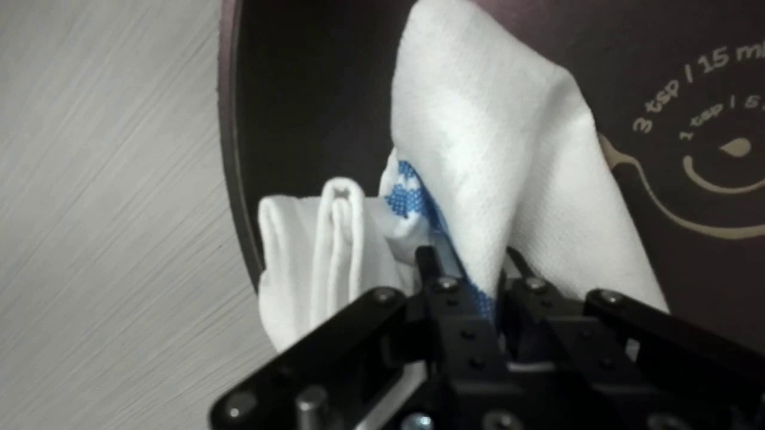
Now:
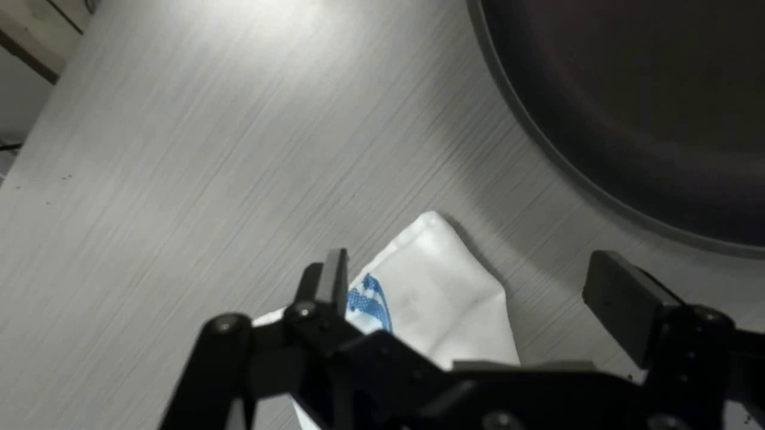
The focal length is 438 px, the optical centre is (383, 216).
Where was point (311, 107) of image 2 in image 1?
[184, 132]
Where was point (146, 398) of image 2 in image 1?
[21, 380]
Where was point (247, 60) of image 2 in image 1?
[124, 60]
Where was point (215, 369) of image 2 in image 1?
on the gripper
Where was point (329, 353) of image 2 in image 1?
on the gripper
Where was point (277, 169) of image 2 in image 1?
[145, 192]
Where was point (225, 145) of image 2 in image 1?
[98, 151]
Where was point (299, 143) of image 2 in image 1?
[169, 169]
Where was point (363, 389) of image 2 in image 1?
on the gripper
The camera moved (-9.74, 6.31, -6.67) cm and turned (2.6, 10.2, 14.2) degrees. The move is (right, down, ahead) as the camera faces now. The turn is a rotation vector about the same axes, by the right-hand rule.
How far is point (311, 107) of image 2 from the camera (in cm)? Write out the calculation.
In image 1: (184, 132)
Lens distortion: small
Without the rotation = (184, 132) rotated by (-2.6, -10.2, -14.2) degrees = (68, 211)
Disparity in x = 68 - 311 = -243 px
Pixels from centre = 68 - 383 = -315 px
Depth = (focal length * move right - pixels from centre * move ahead) / disparity = (438 * (-9.74) - (-315) * (-6.67)) / (-243) = (-4266.12 - 2101.05) / (-243) = -6367.17 / (-243) = 26.2 cm
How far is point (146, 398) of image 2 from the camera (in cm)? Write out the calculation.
In image 1: (21, 380)
Lens distortion: small
Without the rotation = (21, 380) rotated by (-2.6, -10.2, -14.2) degrees = (-76, 549)
Disparity in x = -76 - 146 = -222 px
Pixels from centre = -76 - 383 = -459 px
Depth = (focal length * move right - pixels from centre * move ahead) / disparity = (438 * (-9.74) - (-459) * (-6.67)) / (-222) = (-4266.12 - 3061.53) / (-222) = -7327.65 / (-222) = 33.0 cm
